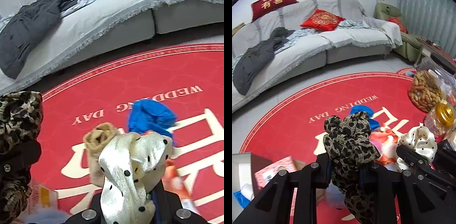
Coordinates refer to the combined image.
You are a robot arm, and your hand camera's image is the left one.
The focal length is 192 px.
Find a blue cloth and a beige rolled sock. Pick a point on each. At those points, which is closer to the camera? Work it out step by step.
Blue cloth: at (150, 116), depth ≈ 27.8 cm
Beige rolled sock: at (101, 138), depth ≈ 24.4 cm
Comparison: 24.4 < 27.8
Closer: beige rolled sock
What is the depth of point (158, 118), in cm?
27.8
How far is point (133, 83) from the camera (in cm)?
38.0
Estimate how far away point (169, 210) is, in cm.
8.5
